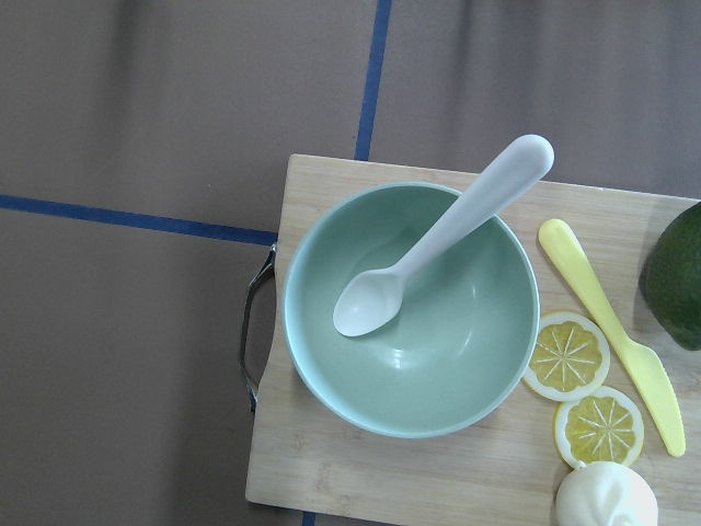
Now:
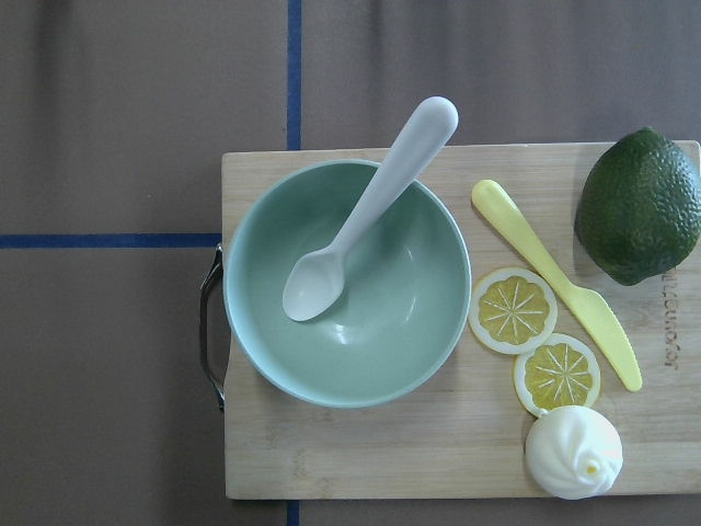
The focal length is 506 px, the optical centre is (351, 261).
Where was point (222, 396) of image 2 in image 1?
[255, 397]
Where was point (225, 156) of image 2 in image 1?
[292, 156]
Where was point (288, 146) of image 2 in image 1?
[356, 155]
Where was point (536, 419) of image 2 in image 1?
[571, 470]
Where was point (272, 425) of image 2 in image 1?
[301, 435]
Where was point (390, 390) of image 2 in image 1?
[437, 425]
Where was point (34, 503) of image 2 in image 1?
[52, 474]
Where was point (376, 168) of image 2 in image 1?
[456, 196]
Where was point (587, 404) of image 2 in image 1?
[626, 463]
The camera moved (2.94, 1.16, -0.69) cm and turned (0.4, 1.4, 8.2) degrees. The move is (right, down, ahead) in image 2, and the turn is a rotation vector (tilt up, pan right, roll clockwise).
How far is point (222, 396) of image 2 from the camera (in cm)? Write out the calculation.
Same point in image 1: (255, 397)
Lens distortion: small
Without the rotation = (255, 397) rotated by (-0.4, -1.4, -8.2) degrees = (263, 415)
Parallax in x = 263 - 222 = 41 px
Pixels from centre = 263 - 351 = -88 px
Depth = (focal length * move right - pixels from centre * move ahead) / parallax = (506 * 2.94 - (-88) * (-0.69)) / 41 = (1487.64 - 60.72) / 41 = 1426.92 / 41 = 34.8 cm
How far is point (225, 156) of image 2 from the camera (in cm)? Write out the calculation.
Same point in image 1: (292, 156)
Lens distortion: small
Without the rotation = (292, 156) rotated by (-0.4, -1.4, -8.2) degrees = (265, 170)
Parallax in x = 265 - 225 = 40 px
Pixels from centre = 265 - 351 = -86 px
Depth = (focal length * move right - pixels from centre * move ahead) / parallax = (506 * 2.94 - (-86) * (-0.69)) / 40 = (1487.64 - 59.34) / 40 = 1428.3 / 40 = 35.7 cm
